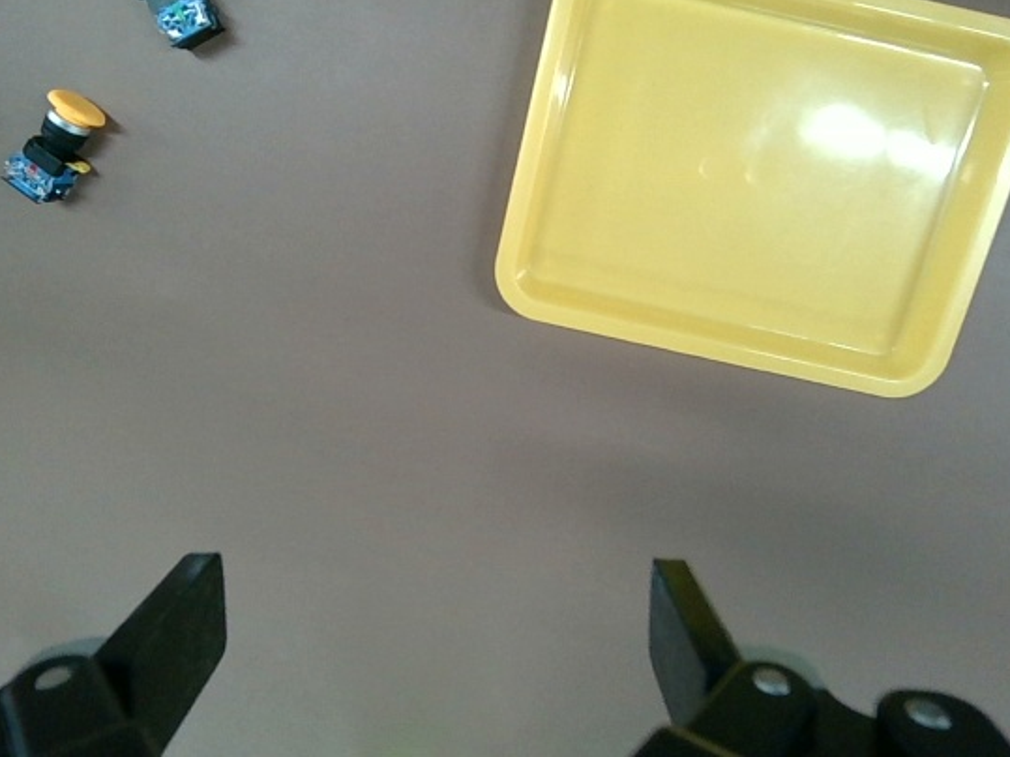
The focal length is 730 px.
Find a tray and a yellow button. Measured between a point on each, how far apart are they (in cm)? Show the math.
Tray: pixel (769, 165), depth: about 52.3 cm
Yellow button: pixel (68, 102), depth: about 51.0 cm
Offset in the image plane: about 50.3 cm
Depth offset = 52.3 - 51.0 = 1.3 cm
Distance = sqrt(offset in the image plane^2 + depth offset^2) = sqrt(50.3^2 + 1.3^2) = 50.3 cm
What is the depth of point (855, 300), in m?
0.541
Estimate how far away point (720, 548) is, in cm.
58.7
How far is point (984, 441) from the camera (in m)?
0.559
